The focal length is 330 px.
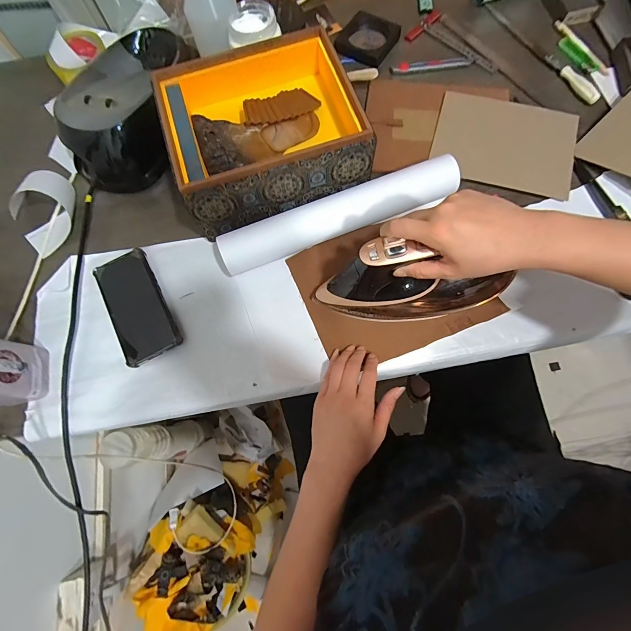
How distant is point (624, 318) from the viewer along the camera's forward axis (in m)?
0.444

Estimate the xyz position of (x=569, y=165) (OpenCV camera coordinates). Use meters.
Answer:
(0.391, -0.230, 0.503)

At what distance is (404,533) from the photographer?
284mm

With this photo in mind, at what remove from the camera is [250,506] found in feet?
3.371

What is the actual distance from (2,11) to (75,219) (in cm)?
47.2

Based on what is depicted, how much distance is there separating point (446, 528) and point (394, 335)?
244 mm

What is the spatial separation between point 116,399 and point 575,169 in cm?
74.8

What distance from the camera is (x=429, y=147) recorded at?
20.84 inches

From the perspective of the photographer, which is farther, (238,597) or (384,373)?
(238,597)

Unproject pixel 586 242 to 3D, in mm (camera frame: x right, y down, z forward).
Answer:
(229, -62, 276)

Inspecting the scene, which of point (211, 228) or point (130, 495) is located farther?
point (130, 495)

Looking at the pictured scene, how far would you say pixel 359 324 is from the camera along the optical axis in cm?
47.6

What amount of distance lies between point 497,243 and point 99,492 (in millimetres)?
858

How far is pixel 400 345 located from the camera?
0.456 meters

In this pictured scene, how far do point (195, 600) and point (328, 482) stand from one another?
2.104ft

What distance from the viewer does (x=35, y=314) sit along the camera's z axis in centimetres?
47.7

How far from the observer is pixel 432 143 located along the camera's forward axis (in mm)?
530

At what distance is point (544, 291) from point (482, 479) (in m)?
0.280

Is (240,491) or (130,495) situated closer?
(130,495)

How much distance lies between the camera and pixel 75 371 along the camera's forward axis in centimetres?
44.3

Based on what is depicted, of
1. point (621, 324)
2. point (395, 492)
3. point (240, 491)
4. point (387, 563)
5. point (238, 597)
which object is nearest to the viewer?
point (387, 563)

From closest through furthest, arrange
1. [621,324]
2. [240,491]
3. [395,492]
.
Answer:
[395,492] < [621,324] < [240,491]

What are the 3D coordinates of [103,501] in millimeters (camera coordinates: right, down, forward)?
(-456, 401, 705)
